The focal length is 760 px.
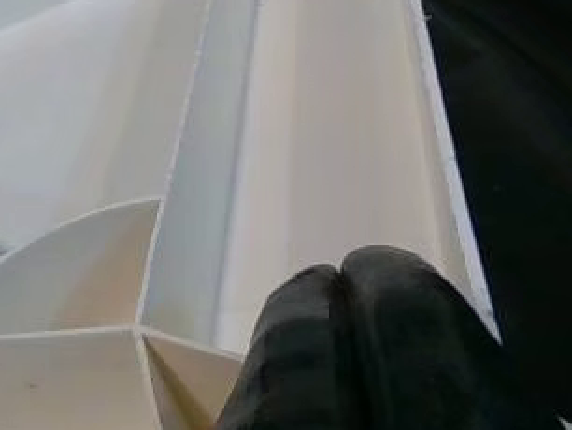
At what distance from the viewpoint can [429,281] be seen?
0.267ft

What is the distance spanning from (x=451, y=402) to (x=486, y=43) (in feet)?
0.692

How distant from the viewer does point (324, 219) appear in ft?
0.549

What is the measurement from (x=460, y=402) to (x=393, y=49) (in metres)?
0.165

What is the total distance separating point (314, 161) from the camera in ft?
0.601

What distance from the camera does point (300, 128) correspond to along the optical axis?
19.5 cm

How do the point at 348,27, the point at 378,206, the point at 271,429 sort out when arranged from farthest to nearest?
the point at 348,27
the point at 378,206
the point at 271,429

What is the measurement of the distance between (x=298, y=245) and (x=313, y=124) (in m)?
0.044

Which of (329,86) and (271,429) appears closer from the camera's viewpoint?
(271,429)

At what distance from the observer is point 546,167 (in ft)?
0.650

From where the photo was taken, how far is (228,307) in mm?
150

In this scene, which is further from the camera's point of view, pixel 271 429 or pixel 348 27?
pixel 348 27

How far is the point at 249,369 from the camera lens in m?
0.075

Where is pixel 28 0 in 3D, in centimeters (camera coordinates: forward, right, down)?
(28.5, -9.7, -8.1)

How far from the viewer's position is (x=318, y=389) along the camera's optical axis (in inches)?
2.59

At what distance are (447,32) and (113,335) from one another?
0.603ft

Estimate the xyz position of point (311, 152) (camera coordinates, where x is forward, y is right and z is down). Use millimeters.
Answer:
(186, 6, -15)

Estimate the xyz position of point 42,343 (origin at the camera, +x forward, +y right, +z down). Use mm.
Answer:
(119, -38, 20)

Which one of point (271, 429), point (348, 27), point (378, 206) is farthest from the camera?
point (348, 27)

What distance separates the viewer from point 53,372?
124 mm

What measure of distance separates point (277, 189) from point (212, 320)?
0.043m

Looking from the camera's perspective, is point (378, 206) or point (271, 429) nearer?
point (271, 429)
